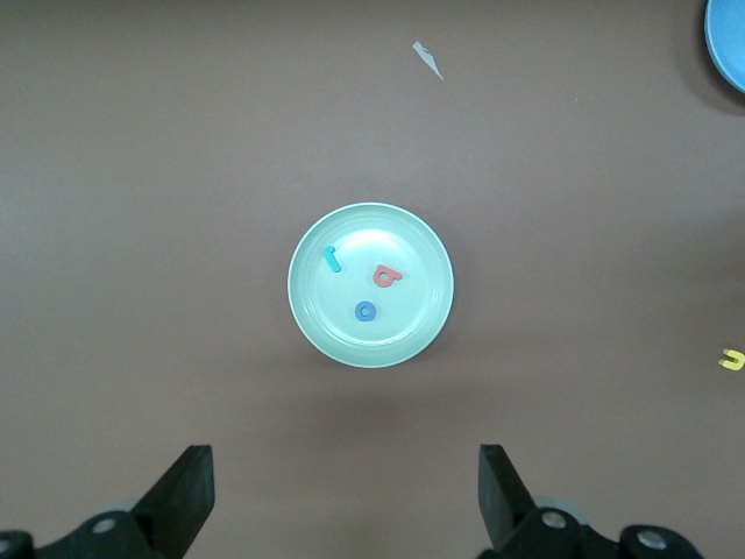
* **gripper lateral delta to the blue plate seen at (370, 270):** 0.003 meters to the right.
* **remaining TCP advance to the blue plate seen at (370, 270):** 0.394 meters.
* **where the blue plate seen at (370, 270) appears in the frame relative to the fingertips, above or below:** Above.
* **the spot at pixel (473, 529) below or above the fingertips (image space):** Below.
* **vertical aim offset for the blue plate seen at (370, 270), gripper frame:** 0.045 meters up.
